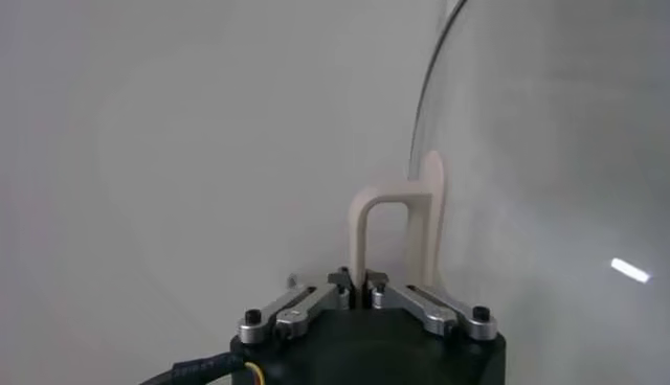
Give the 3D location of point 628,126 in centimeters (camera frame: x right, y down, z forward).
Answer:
(16.3, -4.0, 19.0)

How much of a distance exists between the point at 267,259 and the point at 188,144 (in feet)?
0.760

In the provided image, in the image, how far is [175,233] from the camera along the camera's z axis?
0.576 m

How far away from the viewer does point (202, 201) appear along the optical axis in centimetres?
55.7

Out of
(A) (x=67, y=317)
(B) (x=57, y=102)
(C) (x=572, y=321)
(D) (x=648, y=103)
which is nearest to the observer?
(D) (x=648, y=103)

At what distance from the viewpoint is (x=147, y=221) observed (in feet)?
1.850

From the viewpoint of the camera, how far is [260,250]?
59.9 centimetres

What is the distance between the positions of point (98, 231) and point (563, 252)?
63.9cm

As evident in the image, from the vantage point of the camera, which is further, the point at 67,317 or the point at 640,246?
the point at 67,317

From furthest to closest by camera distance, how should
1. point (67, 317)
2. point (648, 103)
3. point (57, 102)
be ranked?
point (67, 317)
point (57, 102)
point (648, 103)

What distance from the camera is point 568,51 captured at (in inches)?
9.13

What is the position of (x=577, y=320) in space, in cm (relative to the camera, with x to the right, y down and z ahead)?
(16.0, 8.1, 22.6)

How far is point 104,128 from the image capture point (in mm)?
502

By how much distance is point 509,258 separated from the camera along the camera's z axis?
0.985ft

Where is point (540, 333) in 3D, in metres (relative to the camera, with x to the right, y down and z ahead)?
(0.156, 0.103, 0.260)

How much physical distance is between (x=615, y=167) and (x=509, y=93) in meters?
0.126

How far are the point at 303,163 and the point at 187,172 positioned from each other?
180 millimetres

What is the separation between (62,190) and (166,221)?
0.524 ft

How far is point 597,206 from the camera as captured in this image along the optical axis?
21.1cm

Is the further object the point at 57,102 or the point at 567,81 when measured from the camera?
the point at 57,102

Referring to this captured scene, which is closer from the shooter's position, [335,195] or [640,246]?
[640,246]

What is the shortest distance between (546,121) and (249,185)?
420 millimetres

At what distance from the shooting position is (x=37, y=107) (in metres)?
0.483
